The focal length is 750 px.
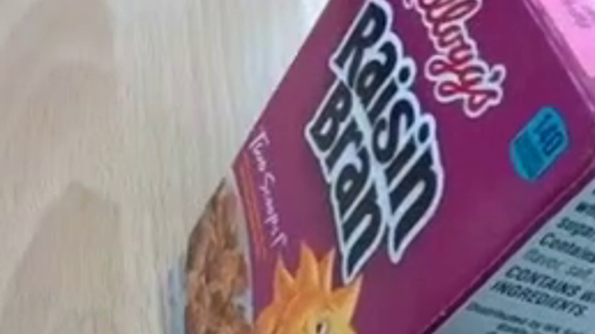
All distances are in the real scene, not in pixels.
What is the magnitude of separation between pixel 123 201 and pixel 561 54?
0.462 ft

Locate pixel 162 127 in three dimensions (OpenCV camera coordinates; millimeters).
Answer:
(-39, -11, 235)

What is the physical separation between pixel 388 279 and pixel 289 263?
0.104ft

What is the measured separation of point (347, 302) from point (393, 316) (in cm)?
1.3

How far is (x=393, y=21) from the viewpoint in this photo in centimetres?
12.9

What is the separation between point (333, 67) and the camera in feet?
0.472

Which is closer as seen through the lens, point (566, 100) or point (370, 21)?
point (566, 100)

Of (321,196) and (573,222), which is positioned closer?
(573,222)

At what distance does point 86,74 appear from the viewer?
23.3 cm

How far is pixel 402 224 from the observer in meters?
0.112

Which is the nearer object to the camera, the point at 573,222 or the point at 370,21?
the point at 573,222

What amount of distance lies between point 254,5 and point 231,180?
152 millimetres

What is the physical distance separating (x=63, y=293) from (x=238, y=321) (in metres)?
0.049

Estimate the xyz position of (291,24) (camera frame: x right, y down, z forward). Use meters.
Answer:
(-0.001, -0.057, 0.317)

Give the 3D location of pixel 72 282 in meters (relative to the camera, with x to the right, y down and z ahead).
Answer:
(-0.052, 0.028, 0.182)

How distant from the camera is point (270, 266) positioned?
0.146 m

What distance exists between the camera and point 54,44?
23.4 centimetres

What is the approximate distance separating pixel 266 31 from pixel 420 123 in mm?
196

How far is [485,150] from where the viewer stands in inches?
3.93

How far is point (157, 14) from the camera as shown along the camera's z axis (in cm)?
27.2

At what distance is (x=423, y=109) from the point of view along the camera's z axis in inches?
4.54
